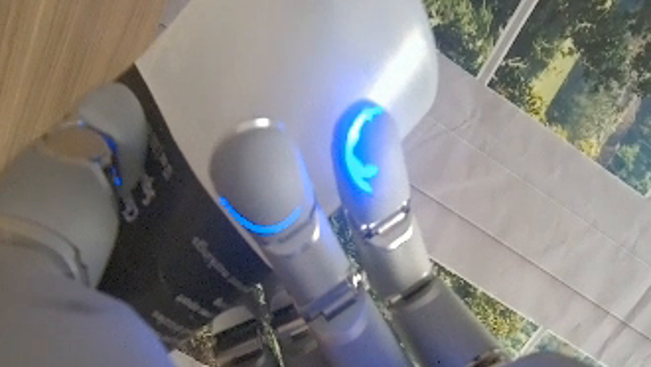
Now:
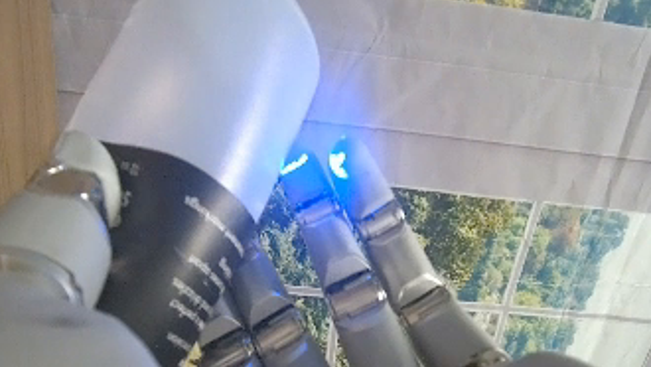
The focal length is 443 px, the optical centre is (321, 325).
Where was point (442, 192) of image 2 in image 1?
[467, 281]
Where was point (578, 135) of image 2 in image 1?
[598, 286]
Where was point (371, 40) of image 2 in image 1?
[460, 122]
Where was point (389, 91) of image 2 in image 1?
[457, 172]
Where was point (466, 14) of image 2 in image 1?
[546, 141]
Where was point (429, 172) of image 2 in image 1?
[462, 257]
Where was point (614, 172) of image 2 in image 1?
[615, 332]
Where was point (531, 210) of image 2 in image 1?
[535, 332]
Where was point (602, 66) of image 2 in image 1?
[639, 239]
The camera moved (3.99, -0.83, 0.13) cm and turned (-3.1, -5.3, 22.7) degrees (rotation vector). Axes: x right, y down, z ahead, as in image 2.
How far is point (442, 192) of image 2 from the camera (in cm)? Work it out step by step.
Same point in image 1: (467, 281)
Lens distortion: small, but non-square pixels can throw off triangulation
Depth by eye ≈ 45.1 cm
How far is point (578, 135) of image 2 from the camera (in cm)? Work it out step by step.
Same point in image 1: (598, 286)
Lens distortion: small, but non-square pixels can throw off triangulation
Depth by eye ≈ 43.1 cm
